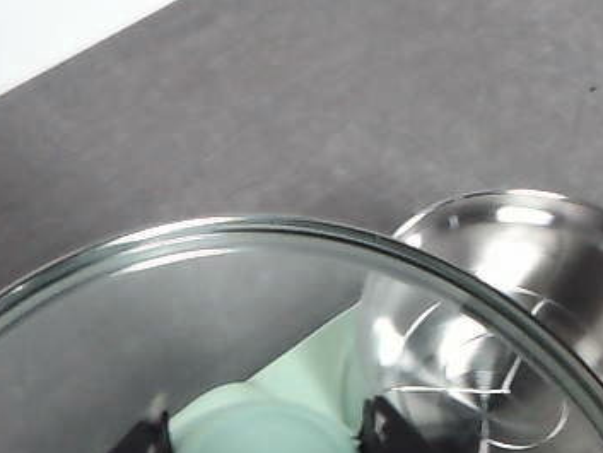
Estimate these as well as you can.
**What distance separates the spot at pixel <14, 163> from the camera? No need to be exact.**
I'd say 55 cm.

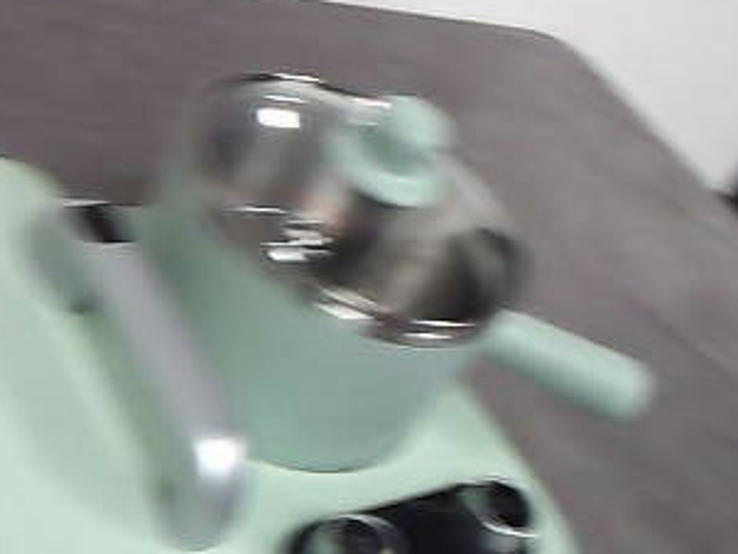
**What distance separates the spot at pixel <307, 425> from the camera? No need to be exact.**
I'd say 44 cm.

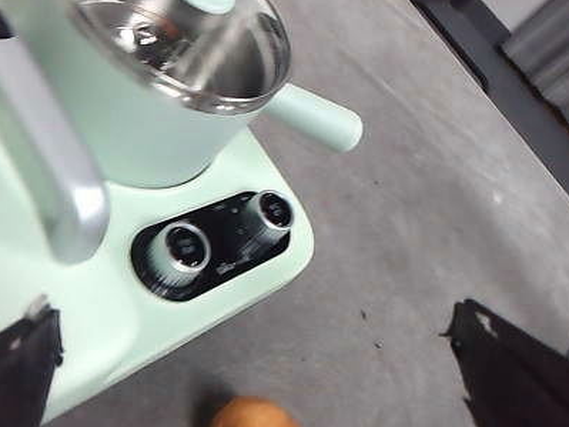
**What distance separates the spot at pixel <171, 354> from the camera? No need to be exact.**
I'd say 42 cm.

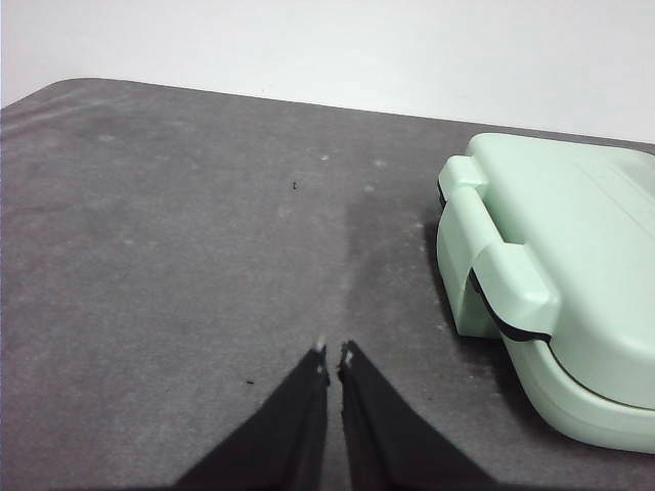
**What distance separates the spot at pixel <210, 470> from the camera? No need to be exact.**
I'd say 7 cm.

